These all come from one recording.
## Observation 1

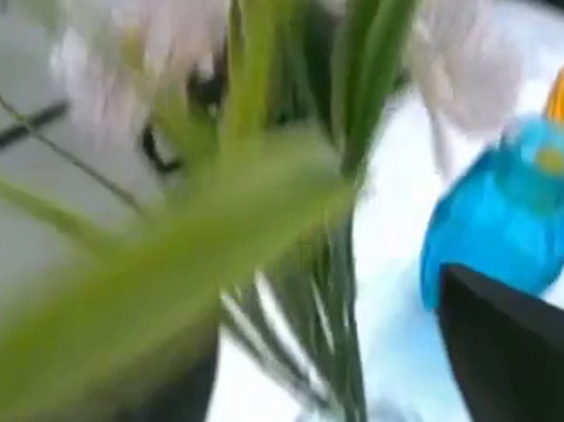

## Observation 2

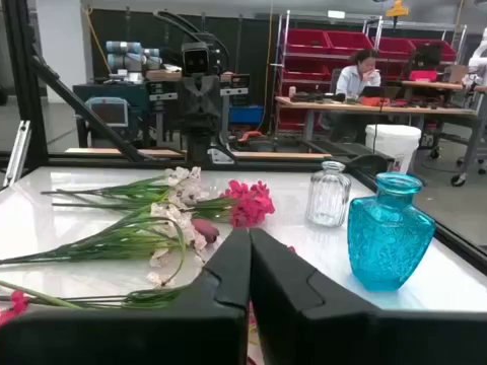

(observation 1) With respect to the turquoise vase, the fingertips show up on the left side of the frame.
